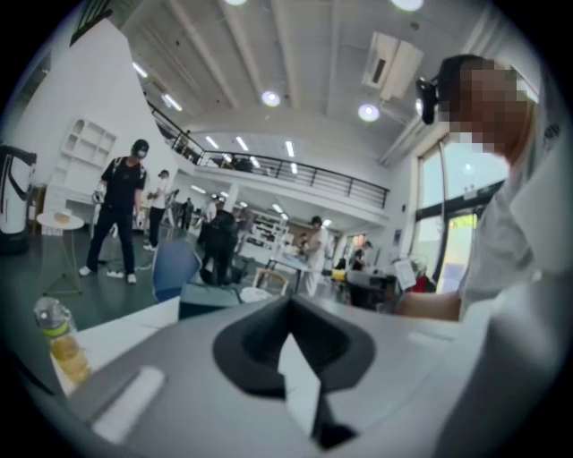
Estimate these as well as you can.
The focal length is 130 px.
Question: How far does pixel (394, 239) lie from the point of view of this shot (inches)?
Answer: 117.6 inches.

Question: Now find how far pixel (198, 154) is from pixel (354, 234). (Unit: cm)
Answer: 806.2 centimeters.

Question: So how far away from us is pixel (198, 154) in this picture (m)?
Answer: 4.901 meters.

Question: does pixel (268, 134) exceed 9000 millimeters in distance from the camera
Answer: Nope.

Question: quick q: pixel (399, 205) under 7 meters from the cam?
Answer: Yep.

